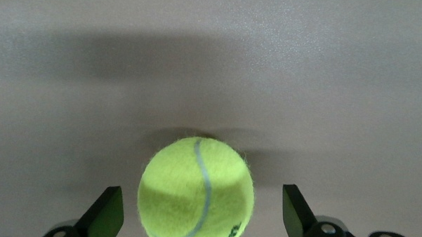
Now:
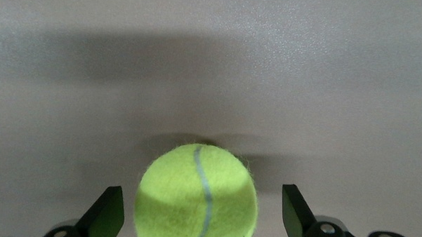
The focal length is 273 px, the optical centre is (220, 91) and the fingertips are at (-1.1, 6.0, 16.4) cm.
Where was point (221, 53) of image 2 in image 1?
[220, 52]
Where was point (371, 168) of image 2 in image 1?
[364, 162]
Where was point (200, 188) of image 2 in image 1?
[200, 177]
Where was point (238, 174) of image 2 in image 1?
[235, 164]
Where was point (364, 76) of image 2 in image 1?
[356, 73]
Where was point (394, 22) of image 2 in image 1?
[384, 22]
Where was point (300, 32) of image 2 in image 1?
[295, 31]
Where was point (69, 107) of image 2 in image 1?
[75, 103]
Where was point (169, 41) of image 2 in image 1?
[170, 40]
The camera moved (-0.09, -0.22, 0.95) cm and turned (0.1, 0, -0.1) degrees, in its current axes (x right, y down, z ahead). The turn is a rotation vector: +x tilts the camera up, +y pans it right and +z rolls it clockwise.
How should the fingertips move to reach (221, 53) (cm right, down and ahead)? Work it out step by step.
Match in image 1: (220, 52)
Lens distortion: small
With the camera's turn undone = (220, 52) rotated by (-0.1, 0, 0.1) degrees = (220, 52)
Parallax in x = 220 - 221 = -1 px, too small to triangulate
Estimated depth ≈ 17.2 cm
Right of the camera = (x - centre x) · depth / focal length = (221 - 220) · 17.2 / 273 = 0.1 cm
Down from the camera = (y - centre y) · depth / focal length = (53 - 91) · 17.2 / 273 = -2.4 cm
From the fingertips = (right, down, depth) - fingertips = (0.1, -2.4, 17.2) - (-1.1, 6.0, 16.4) = (1.2, -8.4, 0.8) cm
Between the fingers? no
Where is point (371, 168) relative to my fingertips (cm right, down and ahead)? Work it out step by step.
Match in image 1: (364, 162)
Lens distortion: small
With the camera's turn undone = (364, 162) rotated by (-0.1, 0, 0.1) degrees = (364, 163)
Parallax in x = 364 - 371 = -7 px, too small to triangulate
Estimated depth ≈ 19.0 cm
Right of the camera = (x - centre x) · depth / focal length = (371 - 220) · 19.0 / 273 = 10.5 cm
Down from the camera = (y - centre y) · depth / focal length = (168 - 91) · 19.0 / 273 = 5.4 cm
From the fingertips = (right, down, depth) - fingertips = (10.5, 5.4, 19.0) - (-1.1, 6.0, 16.4) = (11.6, -0.6, 2.6) cm
Between the fingers? no
